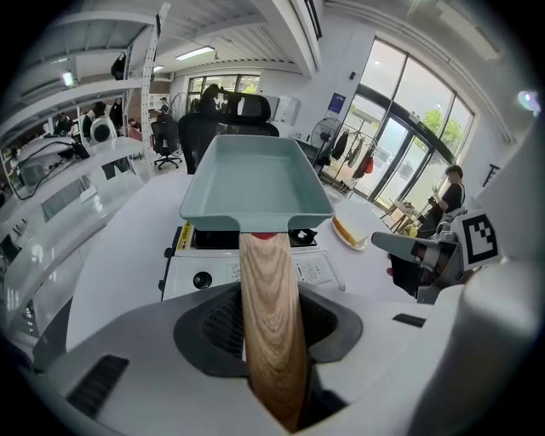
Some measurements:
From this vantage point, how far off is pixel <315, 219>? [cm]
About 12 cm
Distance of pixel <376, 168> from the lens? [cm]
About 272 cm
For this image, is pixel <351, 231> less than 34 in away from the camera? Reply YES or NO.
YES
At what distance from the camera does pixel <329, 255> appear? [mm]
About 212 mm
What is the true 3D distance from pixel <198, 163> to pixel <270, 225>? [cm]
About 61 cm
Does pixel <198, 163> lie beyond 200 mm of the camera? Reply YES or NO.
YES
